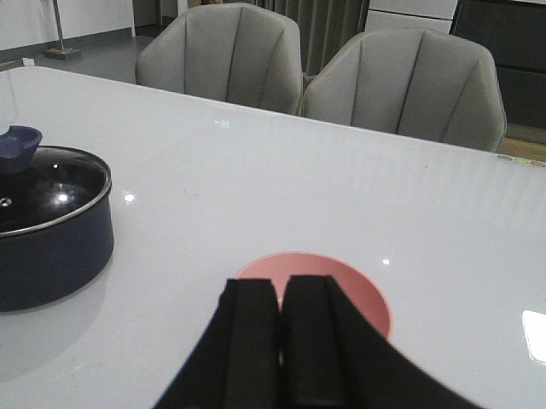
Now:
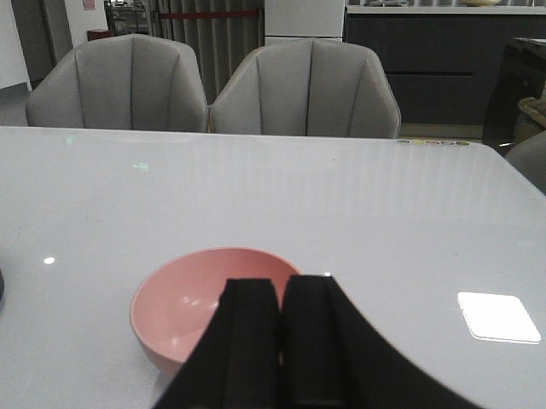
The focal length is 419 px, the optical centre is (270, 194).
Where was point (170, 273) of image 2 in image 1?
[259, 268]
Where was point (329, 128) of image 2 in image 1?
[424, 125]
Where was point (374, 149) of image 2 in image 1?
[471, 161]
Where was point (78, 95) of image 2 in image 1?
[182, 58]
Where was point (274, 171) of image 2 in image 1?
[362, 170]
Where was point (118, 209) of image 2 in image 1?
[211, 185]
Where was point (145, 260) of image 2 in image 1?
[232, 242]
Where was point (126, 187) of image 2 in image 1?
[220, 164]
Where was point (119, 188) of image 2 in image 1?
[213, 163]
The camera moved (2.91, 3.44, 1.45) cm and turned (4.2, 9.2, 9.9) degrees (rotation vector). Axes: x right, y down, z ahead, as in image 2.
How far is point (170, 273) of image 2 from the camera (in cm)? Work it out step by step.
Match in image 1: (259, 268)
Lens distortion: small
With the camera's turn undone = (259, 268) rotated by (-4.2, -9.2, -9.9) degrees = (207, 308)
Shift in x = 207 - 170 = 37 px
Pixels from centre = 207 - 270 = -63 px
Depth = (focal length * move right - pixels from centre * move ahead) / shift = (419 * 2.91 - (-63) * 1.45) / 37 = (1219.29 - (-91.35)) / 37 = 1310.64 / 37 = 35.4 cm
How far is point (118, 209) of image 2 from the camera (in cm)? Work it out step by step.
Match in image 1: (211, 185)
Lens distortion: small
With the camera's turn undone = (211, 185) rotated by (-4.2, -9.2, -9.9) degrees = (142, 233)
Shift in x = 142 - 118 = 24 px
Pixels from centre = 142 - 270 = -128 px
Depth = (focal length * move right - pixels from centre * move ahead) / shift = (419 * 2.91 - (-128) * 1.45) / 24 = (1219.29 - (-185.6)) / 24 = 1404.89 / 24 = 58.5 cm
